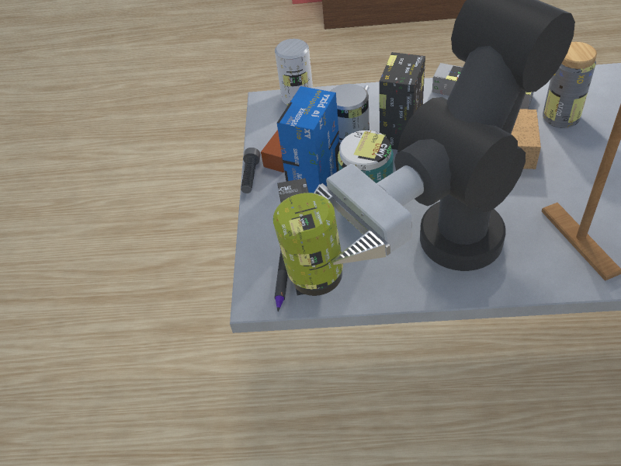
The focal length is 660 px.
Q: distance from the jar at pixel (570,86) to the spot at pixel (73,439) (cm)?
A: 139.0
Q: What's the camera's distance to the spot at pixel (327,428) (cm)?
A: 160.8
Q: What's the range from the camera to the can at pixel (293,67) (cm)?
A: 125.9
Q: Estimate how far from the lens the jar at pixel (570,86) is. Report lengths in cm.
A: 115.2
